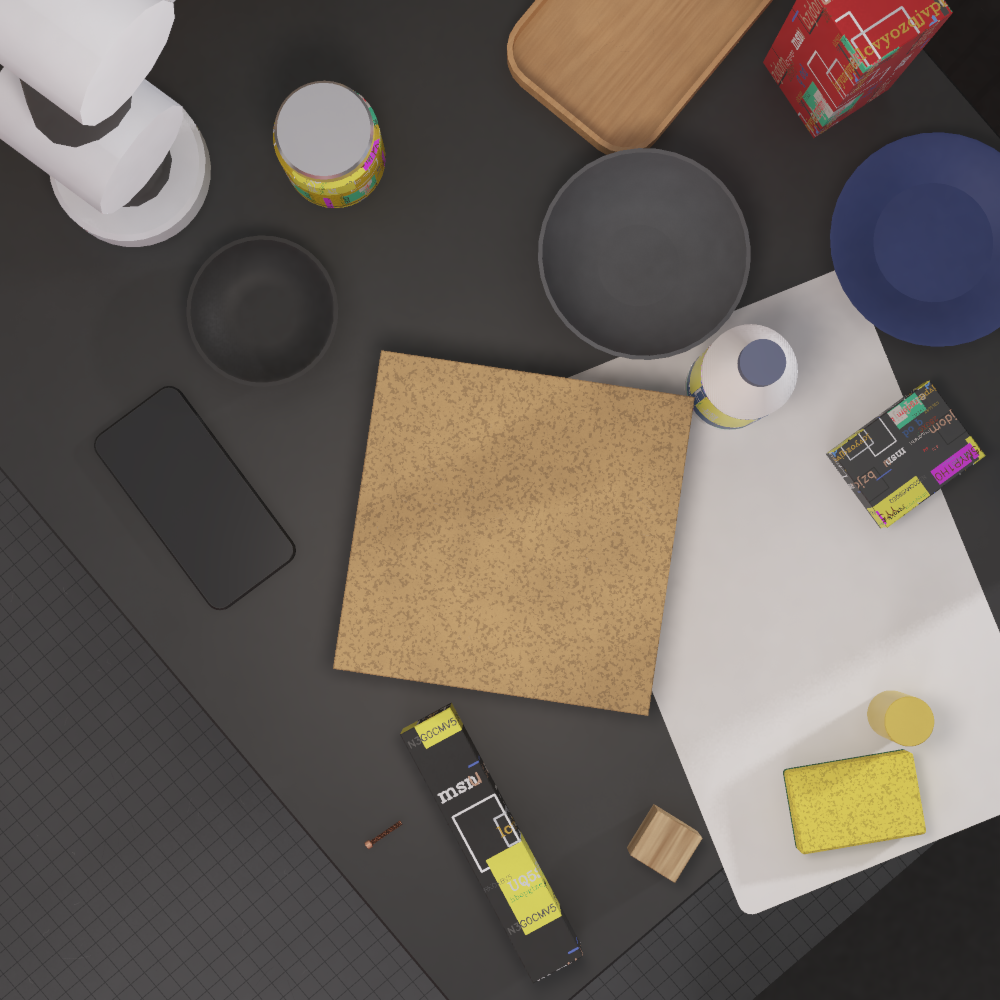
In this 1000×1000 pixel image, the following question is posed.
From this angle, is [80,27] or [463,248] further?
[463,248]

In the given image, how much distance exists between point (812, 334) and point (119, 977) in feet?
4.27

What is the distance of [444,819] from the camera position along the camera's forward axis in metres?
1.43

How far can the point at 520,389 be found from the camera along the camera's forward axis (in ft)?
4.48

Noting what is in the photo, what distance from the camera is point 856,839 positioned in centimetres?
140.1

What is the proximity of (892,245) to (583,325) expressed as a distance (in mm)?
241

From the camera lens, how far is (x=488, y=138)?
4.733ft

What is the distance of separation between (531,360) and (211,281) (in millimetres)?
243

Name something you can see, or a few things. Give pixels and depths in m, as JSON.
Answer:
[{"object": "bottle", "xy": [741, 377], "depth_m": 1.264}]

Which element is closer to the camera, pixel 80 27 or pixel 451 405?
pixel 80 27

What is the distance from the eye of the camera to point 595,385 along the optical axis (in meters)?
1.36

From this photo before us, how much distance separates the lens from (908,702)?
1366 mm

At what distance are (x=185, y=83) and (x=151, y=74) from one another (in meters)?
0.03

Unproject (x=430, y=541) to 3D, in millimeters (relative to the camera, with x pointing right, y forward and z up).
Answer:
(-49, 1362, -29)

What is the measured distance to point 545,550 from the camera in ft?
4.47

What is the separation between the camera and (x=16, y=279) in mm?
1439

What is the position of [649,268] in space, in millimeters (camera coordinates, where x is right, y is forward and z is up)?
(111, 1436, 172)
